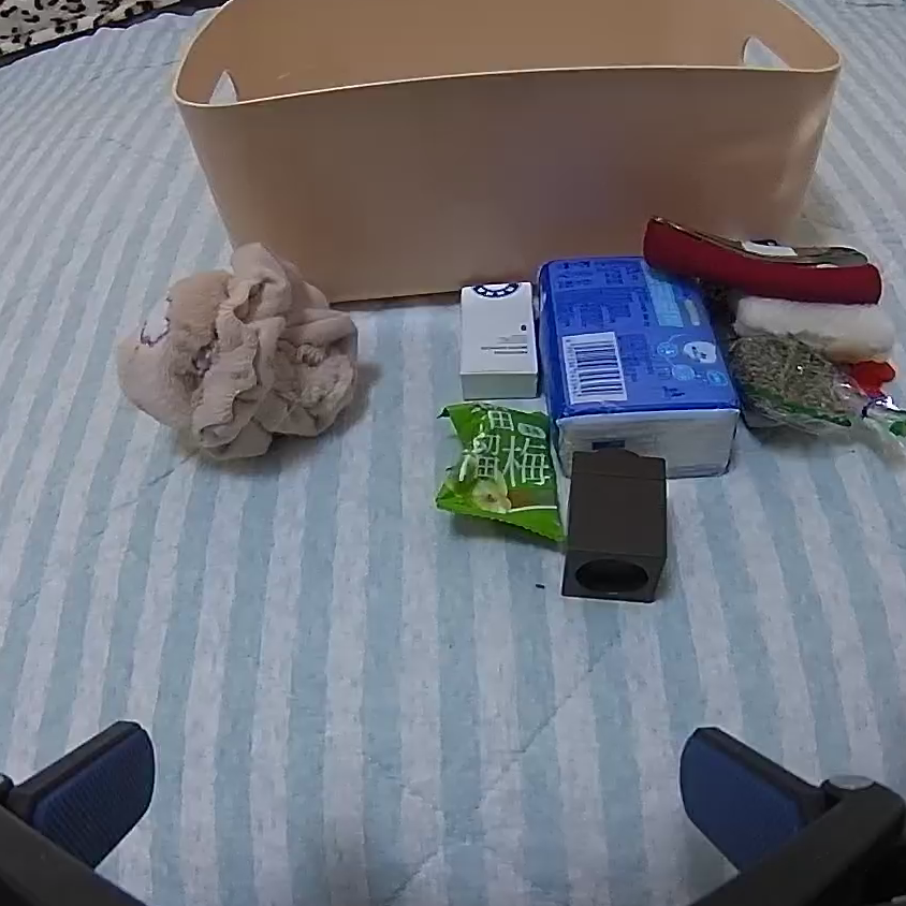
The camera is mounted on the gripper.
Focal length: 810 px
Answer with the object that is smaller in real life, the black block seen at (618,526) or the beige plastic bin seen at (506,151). the black block
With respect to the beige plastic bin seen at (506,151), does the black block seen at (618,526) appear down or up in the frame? down
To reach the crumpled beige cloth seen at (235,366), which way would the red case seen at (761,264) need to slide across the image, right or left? left
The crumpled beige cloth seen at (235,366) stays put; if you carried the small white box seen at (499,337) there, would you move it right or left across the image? left
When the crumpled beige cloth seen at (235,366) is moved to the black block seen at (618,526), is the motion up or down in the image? down
